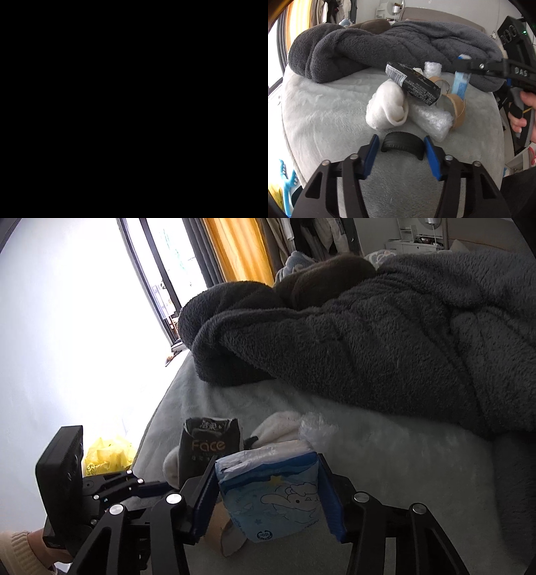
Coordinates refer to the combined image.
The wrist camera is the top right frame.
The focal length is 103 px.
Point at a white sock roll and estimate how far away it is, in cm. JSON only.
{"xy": [387, 105], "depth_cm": 9.7}
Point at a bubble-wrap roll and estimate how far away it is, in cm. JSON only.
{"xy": [432, 120], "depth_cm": 11.3}
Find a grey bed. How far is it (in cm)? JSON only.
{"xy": [323, 104], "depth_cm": 14.4}
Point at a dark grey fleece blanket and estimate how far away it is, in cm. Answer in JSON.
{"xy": [385, 48], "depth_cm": 22.2}
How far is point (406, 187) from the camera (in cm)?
8.0
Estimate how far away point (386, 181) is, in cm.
8.2
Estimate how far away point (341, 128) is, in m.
0.119
